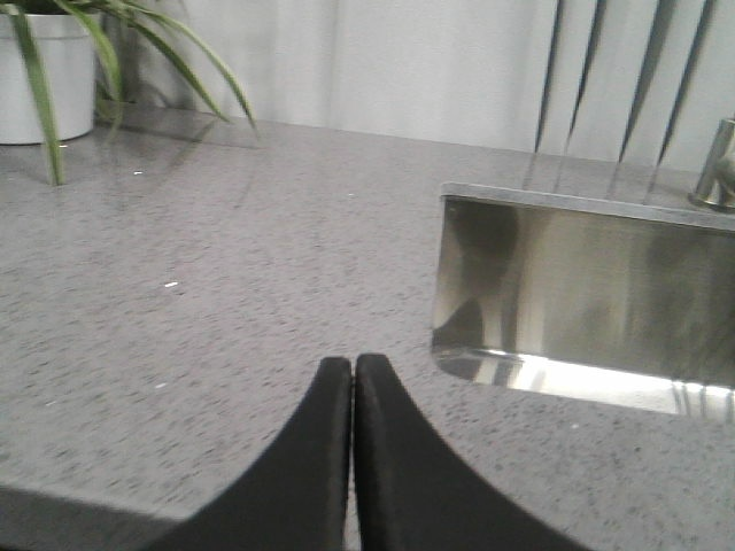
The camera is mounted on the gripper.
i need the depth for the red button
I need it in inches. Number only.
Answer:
no red button in this image
